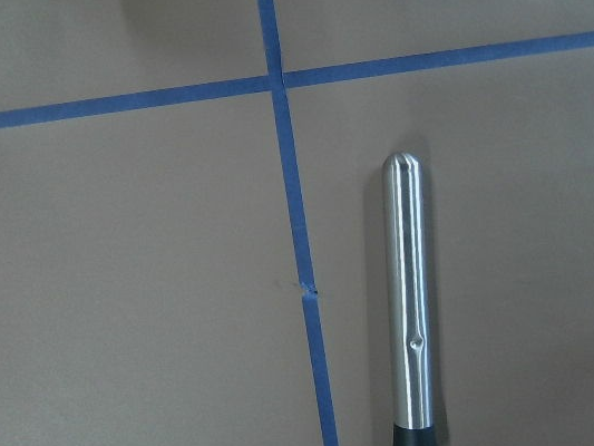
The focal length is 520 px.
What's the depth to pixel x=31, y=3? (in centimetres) 32.1 centimetres
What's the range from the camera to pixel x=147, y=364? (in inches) 13.2 inches
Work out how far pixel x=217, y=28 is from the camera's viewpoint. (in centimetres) 32.7 centimetres
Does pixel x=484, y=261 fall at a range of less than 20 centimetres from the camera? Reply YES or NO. NO
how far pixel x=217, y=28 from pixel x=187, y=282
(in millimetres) 161 millimetres
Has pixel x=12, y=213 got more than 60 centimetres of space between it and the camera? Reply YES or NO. NO
